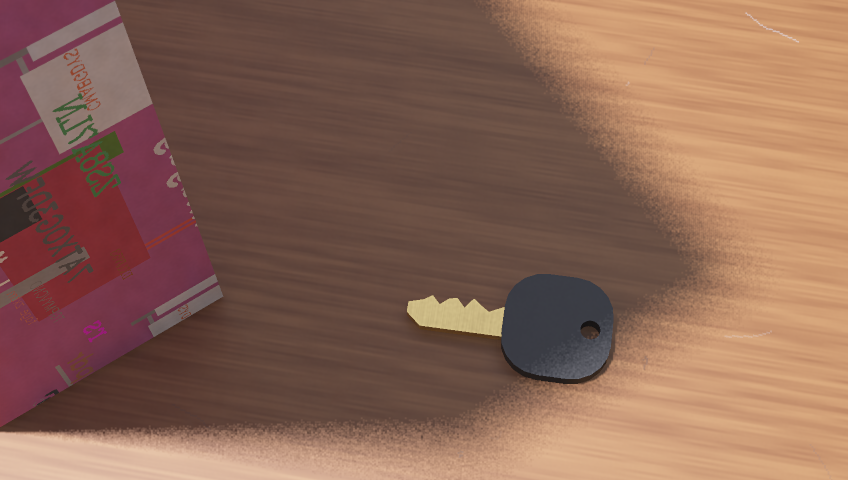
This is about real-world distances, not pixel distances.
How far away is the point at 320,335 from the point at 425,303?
0.073ft

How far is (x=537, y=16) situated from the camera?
319 millimetres

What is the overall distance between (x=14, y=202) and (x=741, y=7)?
0.173 meters

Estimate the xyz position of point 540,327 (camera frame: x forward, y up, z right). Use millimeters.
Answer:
(284, -17, 23)

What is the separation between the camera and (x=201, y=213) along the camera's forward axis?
11.77 inches

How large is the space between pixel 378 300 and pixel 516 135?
0.158ft

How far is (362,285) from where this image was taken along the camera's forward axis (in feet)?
0.956

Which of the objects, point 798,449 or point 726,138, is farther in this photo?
point 726,138

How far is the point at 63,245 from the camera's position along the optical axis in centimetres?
23.9

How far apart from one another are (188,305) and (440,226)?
0.178ft

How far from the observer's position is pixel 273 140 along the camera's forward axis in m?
0.306

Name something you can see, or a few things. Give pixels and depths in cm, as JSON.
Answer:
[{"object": "key", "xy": [534, 326], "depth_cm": 28.4}]

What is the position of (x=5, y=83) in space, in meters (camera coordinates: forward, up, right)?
(0.196, 0.022, -0.058)

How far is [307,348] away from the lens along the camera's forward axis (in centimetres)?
28.6

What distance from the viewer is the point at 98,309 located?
26.4 centimetres

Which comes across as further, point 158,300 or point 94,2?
point 158,300

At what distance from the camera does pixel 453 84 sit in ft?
1.022
